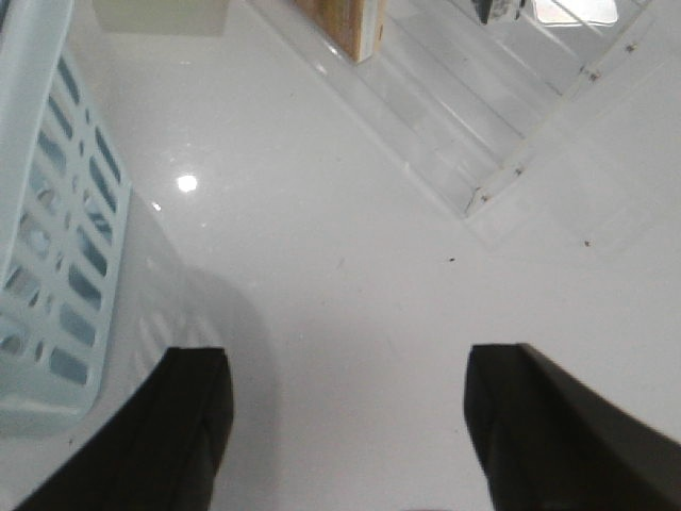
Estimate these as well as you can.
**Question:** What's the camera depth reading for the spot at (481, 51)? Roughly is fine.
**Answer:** 40 centimeters

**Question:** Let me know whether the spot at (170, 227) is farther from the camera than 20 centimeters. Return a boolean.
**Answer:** true

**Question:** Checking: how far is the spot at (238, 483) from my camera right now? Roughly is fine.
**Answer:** 28 centimeters

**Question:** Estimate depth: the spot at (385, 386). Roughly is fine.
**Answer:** 30 centimeters

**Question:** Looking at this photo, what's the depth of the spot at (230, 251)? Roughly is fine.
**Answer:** 34 centimeters

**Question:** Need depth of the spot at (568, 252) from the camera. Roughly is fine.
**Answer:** 34 centimeters

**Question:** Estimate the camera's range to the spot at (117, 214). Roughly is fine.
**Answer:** 32 centimeters

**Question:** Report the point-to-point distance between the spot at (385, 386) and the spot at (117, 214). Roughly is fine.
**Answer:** 19 centimeters

